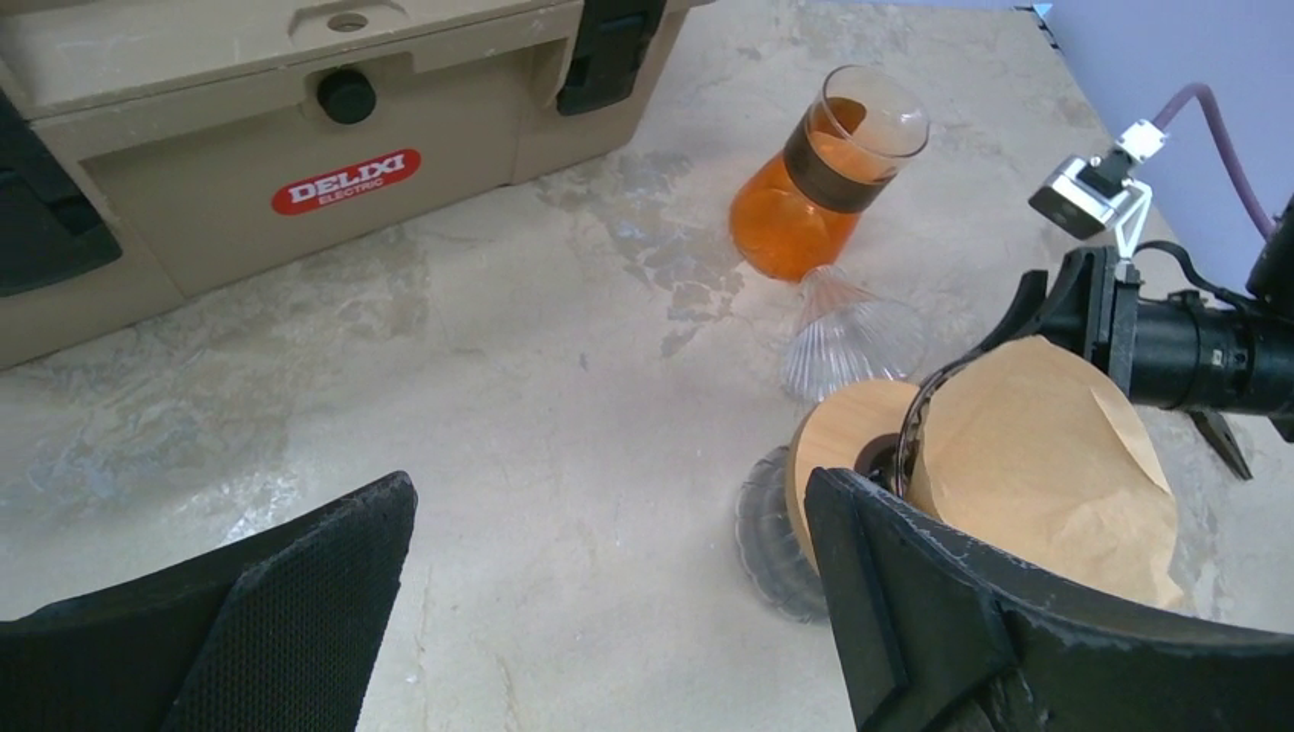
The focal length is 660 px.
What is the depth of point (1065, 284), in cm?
33.4
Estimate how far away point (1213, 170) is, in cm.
65.9
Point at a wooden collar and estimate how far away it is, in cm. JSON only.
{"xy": [836, 444], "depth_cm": 31.2}
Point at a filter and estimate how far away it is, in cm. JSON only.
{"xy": [1053, 458], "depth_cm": 23.5}
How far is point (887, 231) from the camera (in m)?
0.54
